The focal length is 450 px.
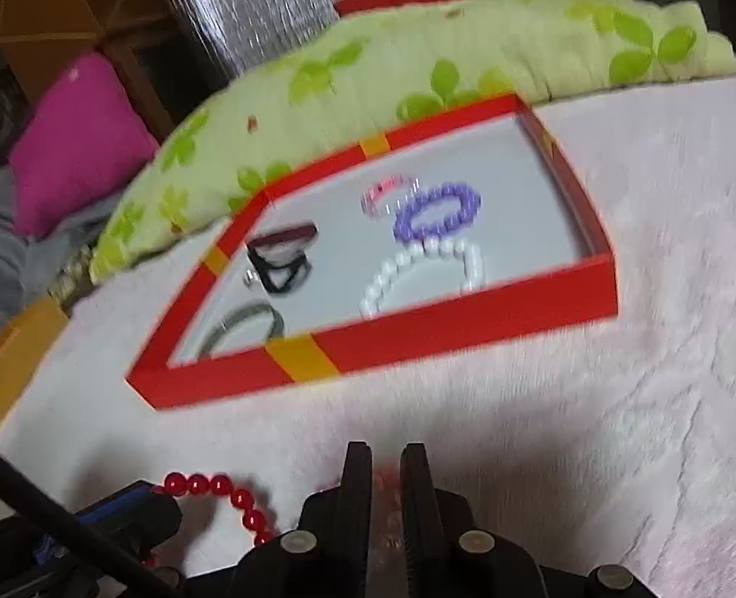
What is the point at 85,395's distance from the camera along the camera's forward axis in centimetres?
33.5

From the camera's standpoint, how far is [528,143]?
31.3cm

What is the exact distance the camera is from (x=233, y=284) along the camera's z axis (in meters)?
0.344

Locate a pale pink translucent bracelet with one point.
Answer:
[388, 506]

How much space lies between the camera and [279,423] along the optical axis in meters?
0.199

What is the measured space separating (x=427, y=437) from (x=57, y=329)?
64.4 cm

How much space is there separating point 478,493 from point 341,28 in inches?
26.92

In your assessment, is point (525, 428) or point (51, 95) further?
point (51, 95)

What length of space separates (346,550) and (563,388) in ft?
0.340

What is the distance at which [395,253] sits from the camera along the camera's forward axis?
262 mm

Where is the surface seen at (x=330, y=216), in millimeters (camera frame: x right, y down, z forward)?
(-30, -67, 355)

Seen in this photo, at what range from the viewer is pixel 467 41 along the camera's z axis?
385 millimetres

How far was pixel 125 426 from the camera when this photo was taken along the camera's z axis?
0.863ft

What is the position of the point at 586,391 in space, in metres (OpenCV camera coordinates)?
(0.077, 0.031, 0.141)

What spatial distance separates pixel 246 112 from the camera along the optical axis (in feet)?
1.640

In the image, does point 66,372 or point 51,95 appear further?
point 51,95

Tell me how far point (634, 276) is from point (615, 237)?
1.33 inches
